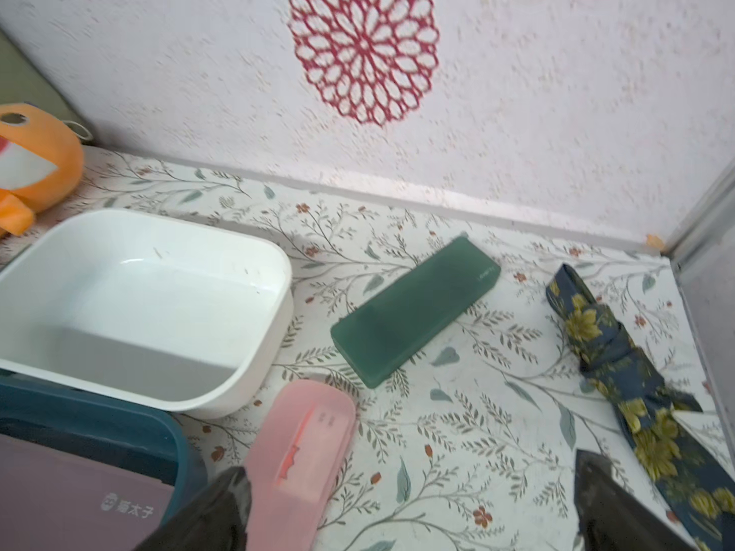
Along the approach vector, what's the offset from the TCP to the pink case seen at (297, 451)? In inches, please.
5.3
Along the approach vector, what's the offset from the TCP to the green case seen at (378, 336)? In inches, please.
8.9
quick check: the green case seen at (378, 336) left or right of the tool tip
left
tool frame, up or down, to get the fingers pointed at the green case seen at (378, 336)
down
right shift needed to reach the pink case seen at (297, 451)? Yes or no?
No
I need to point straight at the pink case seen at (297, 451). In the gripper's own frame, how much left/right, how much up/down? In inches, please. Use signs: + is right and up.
[-3.9, -5.8]
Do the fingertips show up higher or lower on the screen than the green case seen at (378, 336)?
Lower
